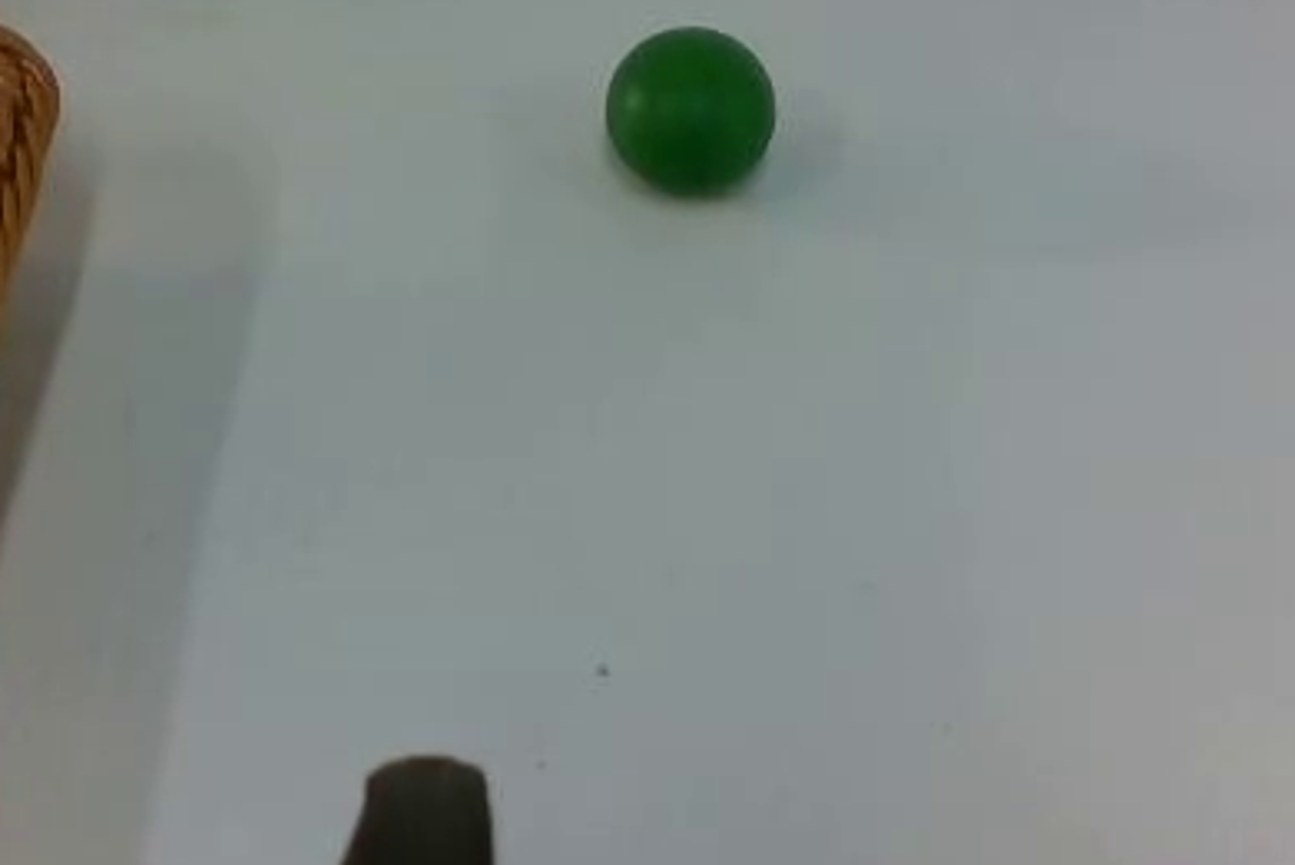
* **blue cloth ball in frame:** False
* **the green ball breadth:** 44 mm
